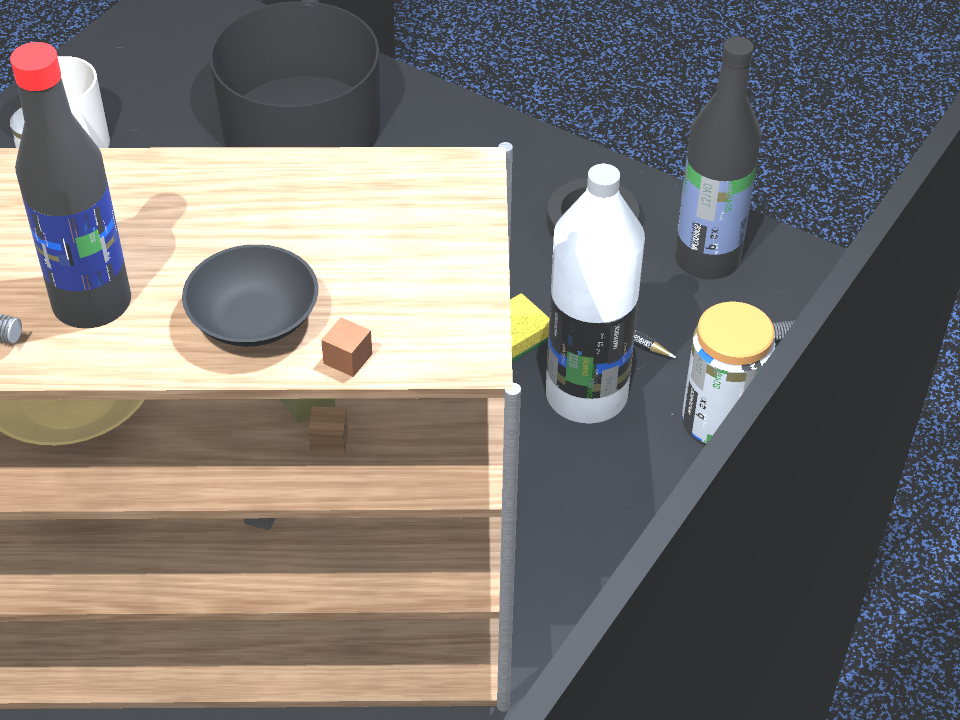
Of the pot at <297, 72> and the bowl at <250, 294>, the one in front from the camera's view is the bowl.
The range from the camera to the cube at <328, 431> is 1.36 metres.
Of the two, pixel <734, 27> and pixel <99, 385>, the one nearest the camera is pixel <99, 385>.
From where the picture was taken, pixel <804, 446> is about 1.52 metres away.
